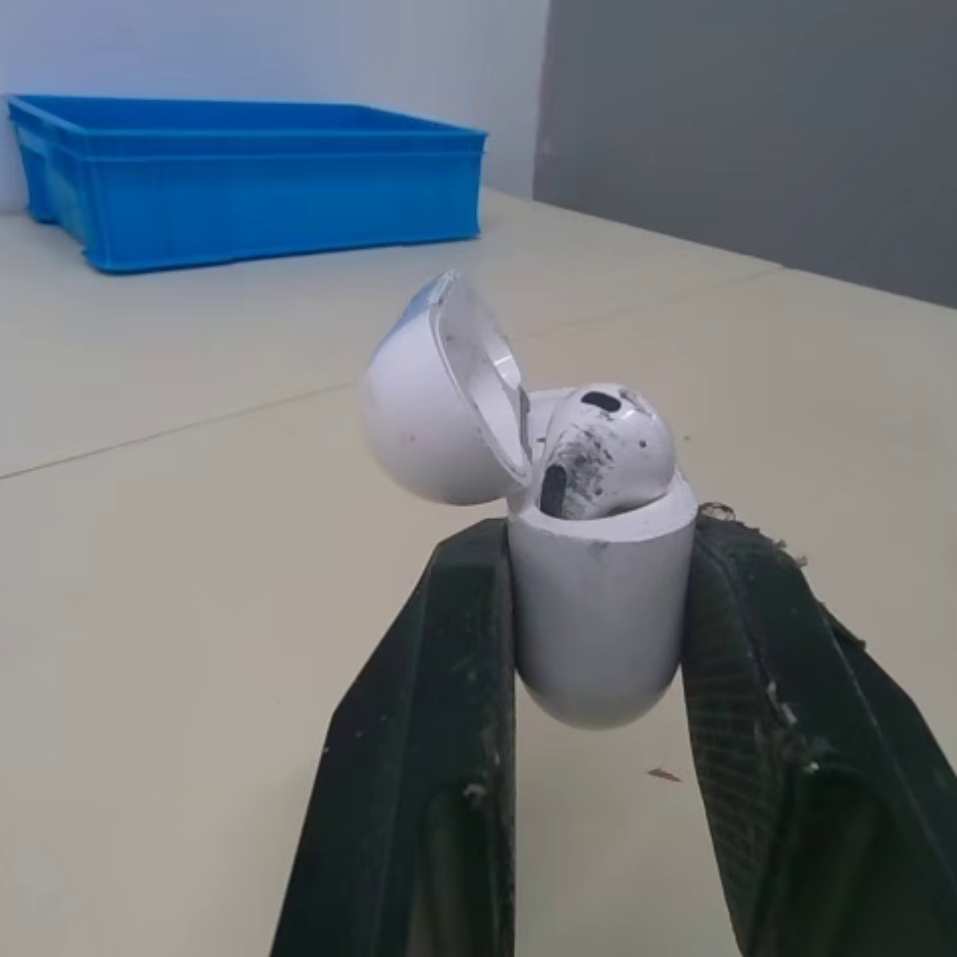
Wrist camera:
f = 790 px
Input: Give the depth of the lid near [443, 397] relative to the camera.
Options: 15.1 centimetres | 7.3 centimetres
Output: 7.3 centimetres
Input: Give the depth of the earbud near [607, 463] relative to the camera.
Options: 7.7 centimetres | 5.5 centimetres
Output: 7.7 centimetres
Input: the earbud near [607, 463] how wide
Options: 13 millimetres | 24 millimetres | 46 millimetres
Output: 13 millimetres
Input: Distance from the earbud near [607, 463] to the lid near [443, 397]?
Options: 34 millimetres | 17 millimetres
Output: 17 millimetres
